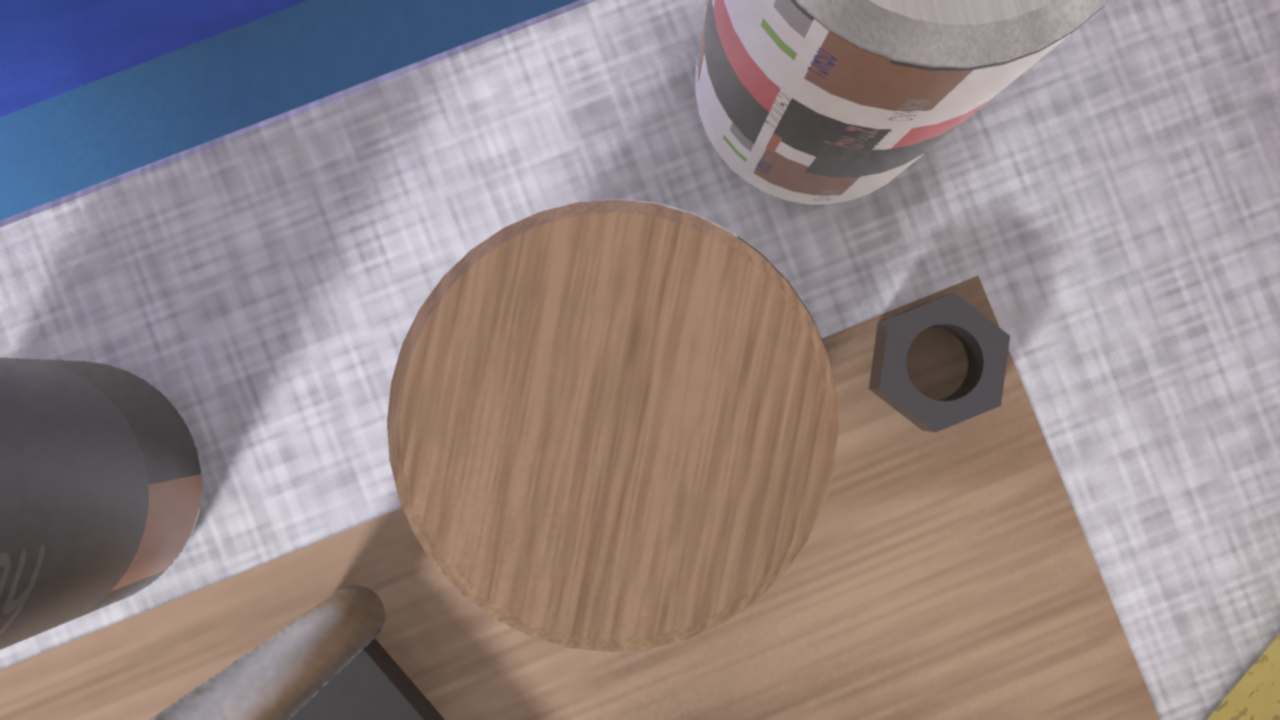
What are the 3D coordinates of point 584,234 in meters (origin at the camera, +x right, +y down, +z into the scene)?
(-0.007, -0.016, 0.176)

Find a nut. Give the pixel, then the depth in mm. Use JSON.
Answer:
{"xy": [978, 350], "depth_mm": 282}

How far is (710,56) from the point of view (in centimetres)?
24.1

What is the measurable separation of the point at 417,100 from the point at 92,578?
0.121 m

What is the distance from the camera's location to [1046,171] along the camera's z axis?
295mm

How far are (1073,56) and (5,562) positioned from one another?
234 millimetres

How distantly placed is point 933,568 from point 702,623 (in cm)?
13.0

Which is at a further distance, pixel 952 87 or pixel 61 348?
pixel 61 348

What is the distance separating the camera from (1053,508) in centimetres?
29.3

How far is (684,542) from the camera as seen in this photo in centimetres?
17.5

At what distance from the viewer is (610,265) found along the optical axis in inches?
6.92

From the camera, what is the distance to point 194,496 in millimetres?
284

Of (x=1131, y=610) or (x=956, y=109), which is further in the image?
(x=1131, y=610)

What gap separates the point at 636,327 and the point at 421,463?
1.31 inches

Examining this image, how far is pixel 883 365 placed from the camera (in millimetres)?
280

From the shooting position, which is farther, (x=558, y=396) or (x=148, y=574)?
(x=148, y=574)

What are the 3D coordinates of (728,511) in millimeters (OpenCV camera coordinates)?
(12, 20, 175)

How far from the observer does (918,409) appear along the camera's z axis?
280 millimetres
